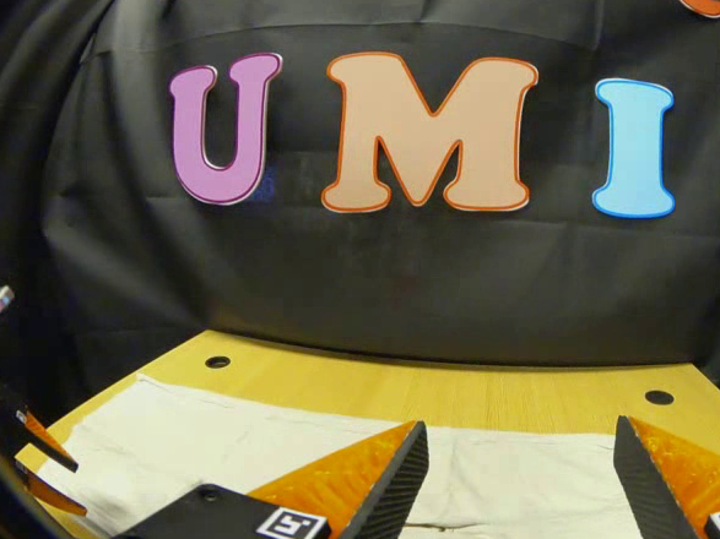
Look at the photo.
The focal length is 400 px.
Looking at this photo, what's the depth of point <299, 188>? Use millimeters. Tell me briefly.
Around 624 mm.
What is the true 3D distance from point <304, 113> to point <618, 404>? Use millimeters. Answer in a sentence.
I'd say 705 mm.
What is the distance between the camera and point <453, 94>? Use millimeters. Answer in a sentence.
Point <453, 94> sits about 535 mm away.
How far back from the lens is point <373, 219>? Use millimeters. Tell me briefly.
Depth: 606 mm.
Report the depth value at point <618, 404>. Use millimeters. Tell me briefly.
447 mm, roughly.
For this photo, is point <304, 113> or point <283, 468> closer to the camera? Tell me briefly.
Looks like point <283, 468>.
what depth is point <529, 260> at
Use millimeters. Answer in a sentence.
It's roughly 555 mm from the lens.
